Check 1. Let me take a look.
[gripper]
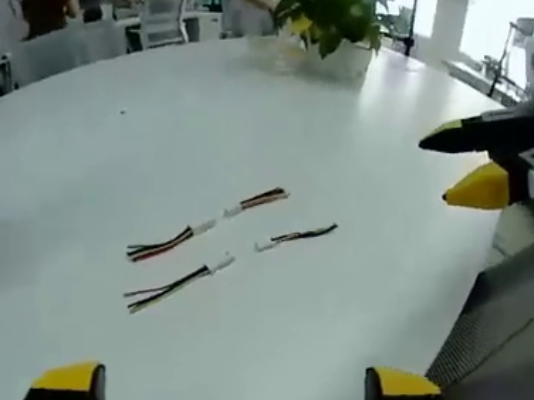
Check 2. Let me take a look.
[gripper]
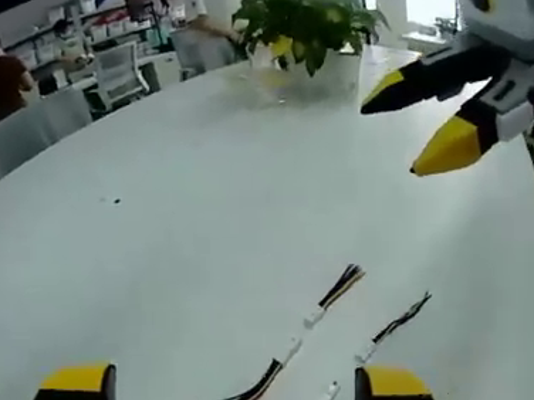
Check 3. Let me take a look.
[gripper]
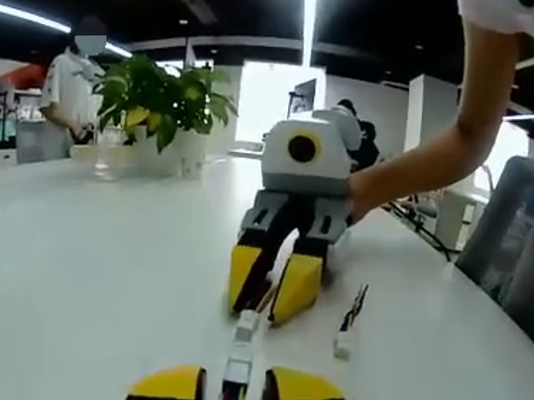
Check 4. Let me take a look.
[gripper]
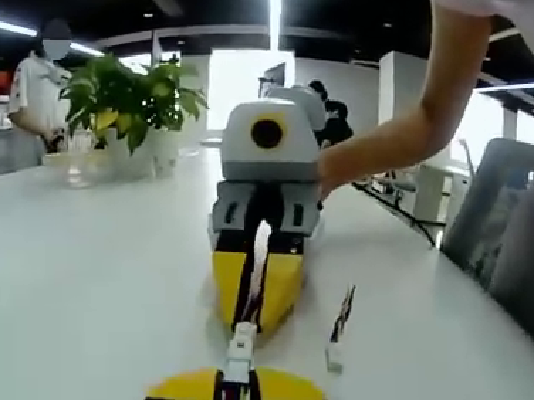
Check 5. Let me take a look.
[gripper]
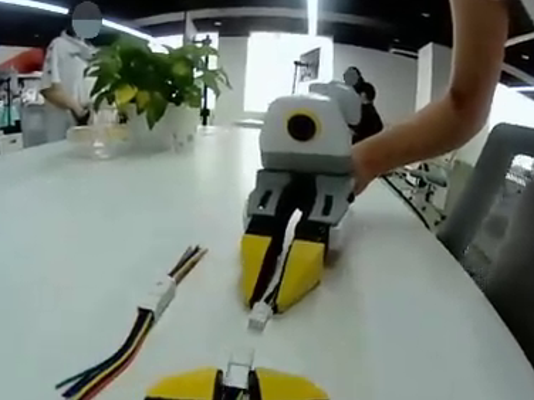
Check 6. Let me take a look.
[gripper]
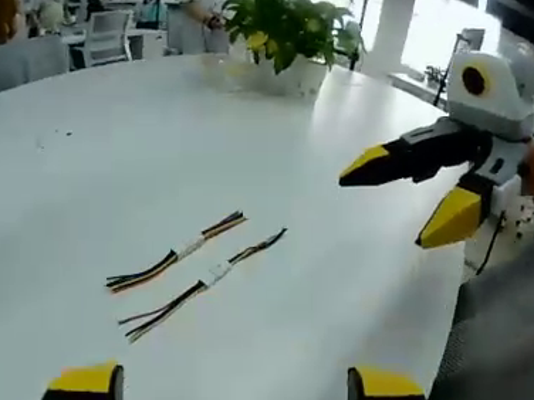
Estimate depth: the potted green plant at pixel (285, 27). Roughly 0.653 metres.
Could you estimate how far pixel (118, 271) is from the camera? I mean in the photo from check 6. Roughly 0.225 metres.
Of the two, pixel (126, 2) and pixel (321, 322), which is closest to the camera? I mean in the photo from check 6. Pixel (321, 322).
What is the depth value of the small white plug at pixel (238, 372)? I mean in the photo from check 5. Roughly 0.114 metres.
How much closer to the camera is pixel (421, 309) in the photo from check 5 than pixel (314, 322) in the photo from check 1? 0.049 metres.
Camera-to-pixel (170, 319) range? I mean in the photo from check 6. Roughly 0.200 metres.
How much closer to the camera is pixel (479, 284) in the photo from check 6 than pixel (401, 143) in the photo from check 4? 0.070 metres.
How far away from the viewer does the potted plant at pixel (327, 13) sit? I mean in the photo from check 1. Roughly 0.637 metres.
